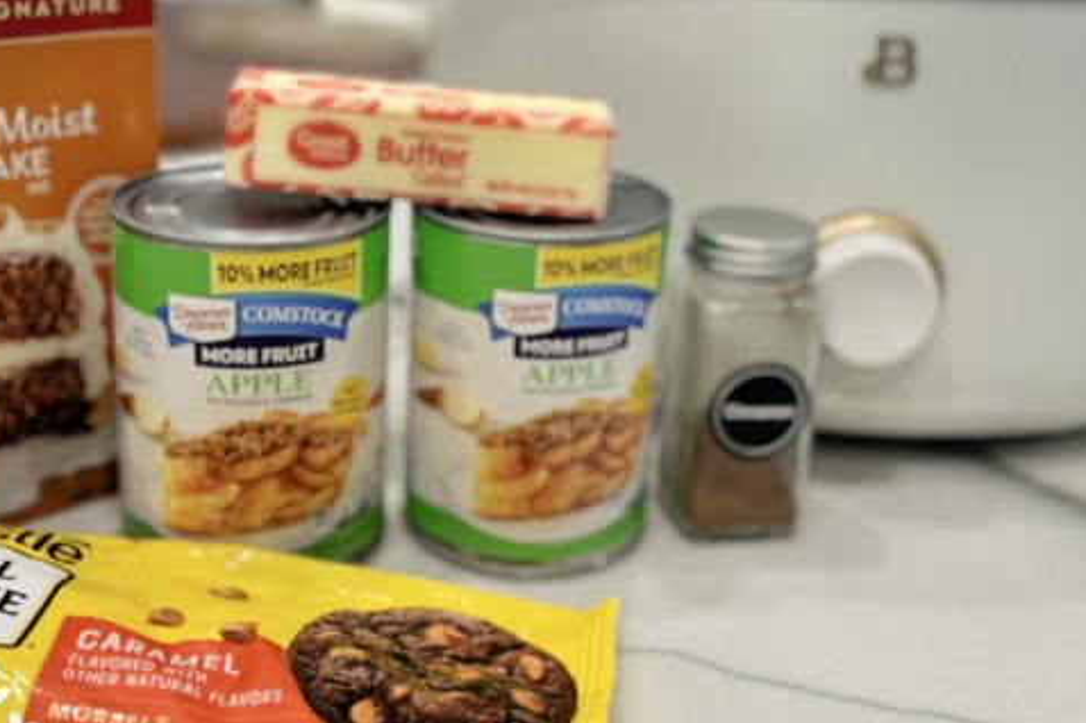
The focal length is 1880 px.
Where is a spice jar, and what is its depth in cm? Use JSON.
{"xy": [741, 376], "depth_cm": 59.6}
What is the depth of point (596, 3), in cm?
63.5
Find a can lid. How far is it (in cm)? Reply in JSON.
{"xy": [232, 212], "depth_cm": 56.9}
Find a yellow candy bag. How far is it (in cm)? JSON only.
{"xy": [205, 687], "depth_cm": 49.0}
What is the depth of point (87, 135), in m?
0.580
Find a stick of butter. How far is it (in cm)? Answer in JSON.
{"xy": [416, 142], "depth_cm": 55.2}
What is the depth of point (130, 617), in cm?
50.9
